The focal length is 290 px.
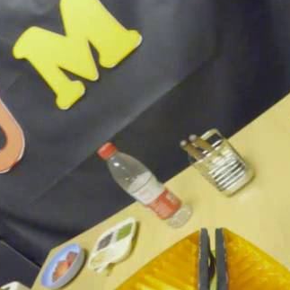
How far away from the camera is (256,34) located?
0.732 meters

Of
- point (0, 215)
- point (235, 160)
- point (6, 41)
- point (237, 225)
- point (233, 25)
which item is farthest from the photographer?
point (0, 215)

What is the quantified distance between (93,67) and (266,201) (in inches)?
25.93

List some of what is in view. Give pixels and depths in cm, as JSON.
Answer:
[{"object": "small round plate", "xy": [63, 267], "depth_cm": 76.2}, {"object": "plastic bottle", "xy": [145, 185], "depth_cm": 53.6}, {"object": "compartment tray", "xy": [115, 244], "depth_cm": 67.7}]

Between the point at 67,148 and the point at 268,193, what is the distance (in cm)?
68.7

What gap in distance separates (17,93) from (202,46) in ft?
2.097

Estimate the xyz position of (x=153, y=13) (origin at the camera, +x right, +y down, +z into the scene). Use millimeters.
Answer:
(5, -429, 754)

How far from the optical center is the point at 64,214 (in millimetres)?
1037

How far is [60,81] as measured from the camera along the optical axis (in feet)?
2.882

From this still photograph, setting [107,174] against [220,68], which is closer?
[220,68]

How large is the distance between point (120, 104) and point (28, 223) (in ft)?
2.230

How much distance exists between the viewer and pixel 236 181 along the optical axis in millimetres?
510

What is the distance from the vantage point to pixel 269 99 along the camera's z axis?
0.806 metres

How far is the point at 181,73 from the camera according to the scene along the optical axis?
80.9 cm

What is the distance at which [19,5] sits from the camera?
31.54 inches

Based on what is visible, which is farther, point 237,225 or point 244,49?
point 244,49

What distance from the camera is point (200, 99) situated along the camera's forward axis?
0.833m

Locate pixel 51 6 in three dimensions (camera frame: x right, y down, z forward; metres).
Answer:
(-0.329, -0.472, 0.789)
